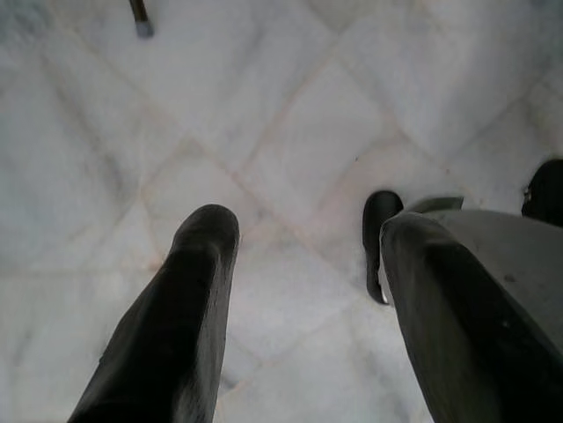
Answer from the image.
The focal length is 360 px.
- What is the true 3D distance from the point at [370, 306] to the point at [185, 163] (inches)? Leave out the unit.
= 16.2
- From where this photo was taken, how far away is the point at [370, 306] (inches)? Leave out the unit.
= 24.7
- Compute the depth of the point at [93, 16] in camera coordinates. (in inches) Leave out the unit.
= 23.2
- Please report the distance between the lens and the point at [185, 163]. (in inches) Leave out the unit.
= 24.3
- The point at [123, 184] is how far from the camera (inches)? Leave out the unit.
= 24.9
